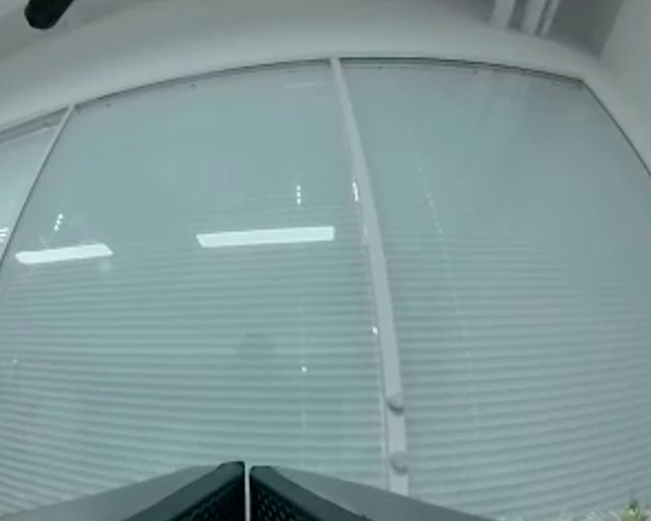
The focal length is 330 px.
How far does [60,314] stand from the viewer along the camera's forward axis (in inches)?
25.26

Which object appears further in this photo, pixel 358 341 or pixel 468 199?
pixel 468 199

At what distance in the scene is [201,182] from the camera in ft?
2.824

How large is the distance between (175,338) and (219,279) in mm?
165

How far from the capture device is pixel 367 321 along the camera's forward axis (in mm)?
677

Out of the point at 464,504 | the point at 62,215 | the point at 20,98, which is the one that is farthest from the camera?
the point at 20,98

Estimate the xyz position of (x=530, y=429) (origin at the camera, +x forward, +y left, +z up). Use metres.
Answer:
(0.572, -0.411, -0.309)

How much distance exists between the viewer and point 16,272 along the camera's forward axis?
0.694 meters

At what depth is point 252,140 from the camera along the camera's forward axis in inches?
37.32

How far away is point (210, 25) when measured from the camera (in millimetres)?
1392

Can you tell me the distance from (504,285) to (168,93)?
1.238 meters

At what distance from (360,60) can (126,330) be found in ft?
3.946

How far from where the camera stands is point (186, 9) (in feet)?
5.010

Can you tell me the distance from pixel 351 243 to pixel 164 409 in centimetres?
53.9

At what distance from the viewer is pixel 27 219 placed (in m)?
0.792

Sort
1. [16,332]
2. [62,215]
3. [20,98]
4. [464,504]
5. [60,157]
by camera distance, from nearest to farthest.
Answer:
[464,504], [16,332], [62,215], [60,157], [20,98]

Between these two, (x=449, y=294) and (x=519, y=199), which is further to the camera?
(x=519, y=199)

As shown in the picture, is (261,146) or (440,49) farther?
(440,49)

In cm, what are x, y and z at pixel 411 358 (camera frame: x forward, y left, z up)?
(63.7, -17.1, -18.7)

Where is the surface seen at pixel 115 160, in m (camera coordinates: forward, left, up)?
(0.916, 0.655, 0.343)

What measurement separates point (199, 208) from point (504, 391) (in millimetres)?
805

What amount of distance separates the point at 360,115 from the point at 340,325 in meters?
0.672

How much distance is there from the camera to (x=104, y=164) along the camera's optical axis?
0.908 meters
